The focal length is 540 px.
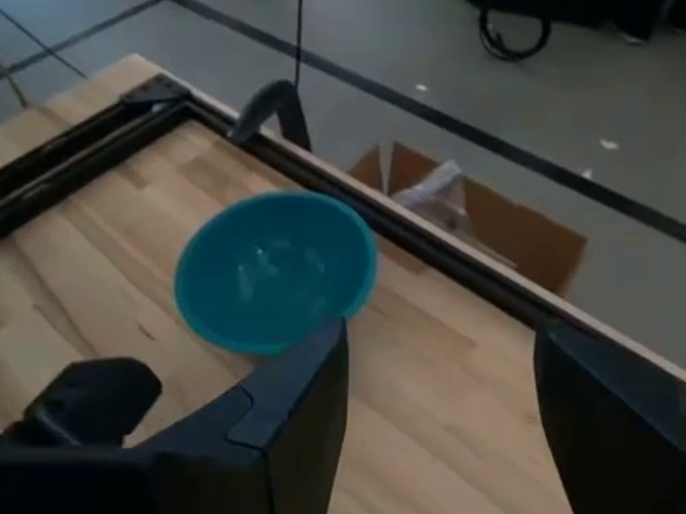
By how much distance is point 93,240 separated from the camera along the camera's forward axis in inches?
21.23

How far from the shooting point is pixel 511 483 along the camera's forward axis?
35.9 centimetres

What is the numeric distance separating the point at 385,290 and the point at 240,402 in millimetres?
401

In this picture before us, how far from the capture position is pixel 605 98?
2.002 metres

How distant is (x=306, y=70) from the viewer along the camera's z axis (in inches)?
89.29

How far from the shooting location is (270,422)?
65 millimetres

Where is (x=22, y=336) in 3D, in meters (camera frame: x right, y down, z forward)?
(-0.270, 0.067, 0.479)

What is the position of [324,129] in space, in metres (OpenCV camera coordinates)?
(-0.063, -0.475, 2.014)

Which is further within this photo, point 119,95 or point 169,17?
point 169,17

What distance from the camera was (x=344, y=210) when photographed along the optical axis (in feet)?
1.456

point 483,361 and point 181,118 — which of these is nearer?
point 483,361

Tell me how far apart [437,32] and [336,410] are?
8.372ft

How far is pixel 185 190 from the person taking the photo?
0.570 m

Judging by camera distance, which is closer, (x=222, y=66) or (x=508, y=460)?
(x=508, y=460)

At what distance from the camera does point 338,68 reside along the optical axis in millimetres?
2260

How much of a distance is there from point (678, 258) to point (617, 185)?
32.7 cm

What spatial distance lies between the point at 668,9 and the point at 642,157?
1.071 m

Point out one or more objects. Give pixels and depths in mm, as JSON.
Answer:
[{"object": "cardboard box", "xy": [486, 218], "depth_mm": 702}, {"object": "blue bowl", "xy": [275, 270], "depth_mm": 468}]
